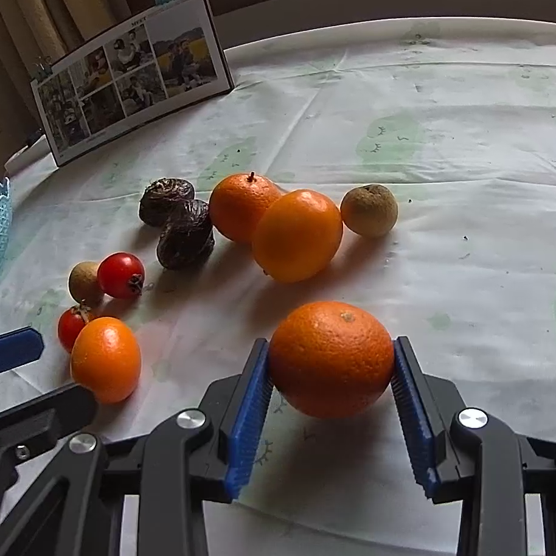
Teleop here, how wide is the mandarin @ column 333, row 367 so I can set the jaws?
Options: 3.8 centimeters | 1.8 centimeters | 8.0 centimeters
-> 3.8 centimeters
Work out how far the mandarin @ column 333, row 367 is from the camera's viewpoint.
Options: 10.2 centimeters | 18.0 centimeters
-> 10.2 centimeters
How far off is the tablecloth @ column 518, row 143 from whoever took this picture?
Options: 34.6 centimeters | 21.0 centimeters | 7.7 centimeters | 12.7 centimeters
-> 21.0 centimeters
